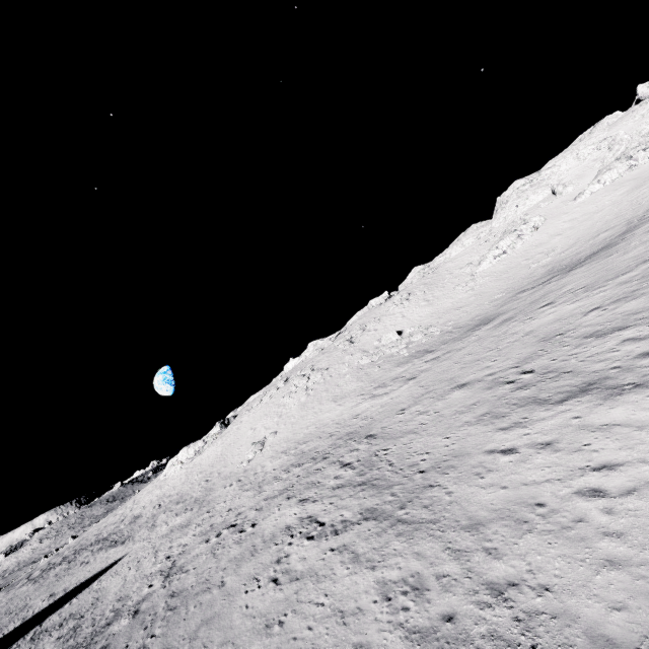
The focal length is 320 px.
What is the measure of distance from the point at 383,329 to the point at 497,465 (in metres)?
37.1

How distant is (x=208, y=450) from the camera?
168 ft

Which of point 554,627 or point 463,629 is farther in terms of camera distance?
point 463,629

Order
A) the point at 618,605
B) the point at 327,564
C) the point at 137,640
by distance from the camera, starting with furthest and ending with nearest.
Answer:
the point at 137,640 > the point at 327,564 > the point at 618,605

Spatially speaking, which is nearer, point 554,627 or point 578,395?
point 554,627

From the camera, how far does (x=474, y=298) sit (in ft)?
135

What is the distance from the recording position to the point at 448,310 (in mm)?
42156

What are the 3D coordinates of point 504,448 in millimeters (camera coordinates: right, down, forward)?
(6899, 4761, 12438)

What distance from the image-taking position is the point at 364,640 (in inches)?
329

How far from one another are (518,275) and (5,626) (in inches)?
2388

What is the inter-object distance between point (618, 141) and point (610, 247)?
3388cm

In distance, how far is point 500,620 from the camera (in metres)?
7.14

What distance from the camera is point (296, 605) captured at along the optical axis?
10766 millimetres

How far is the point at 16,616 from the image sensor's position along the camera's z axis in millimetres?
28219

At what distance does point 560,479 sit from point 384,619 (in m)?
6.43

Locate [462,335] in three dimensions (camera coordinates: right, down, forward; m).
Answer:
(13.36, 1.03, 31.33)

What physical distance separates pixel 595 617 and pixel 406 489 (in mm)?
7546

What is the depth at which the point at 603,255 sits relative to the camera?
88.8 ft

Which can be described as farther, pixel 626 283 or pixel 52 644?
pixel 52 644

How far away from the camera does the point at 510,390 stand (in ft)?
52.2

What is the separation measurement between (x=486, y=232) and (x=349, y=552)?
62.4 meters

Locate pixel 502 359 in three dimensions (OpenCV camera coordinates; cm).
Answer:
(1090, 214, 1988)

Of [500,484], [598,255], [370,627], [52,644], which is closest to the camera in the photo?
[370,627]
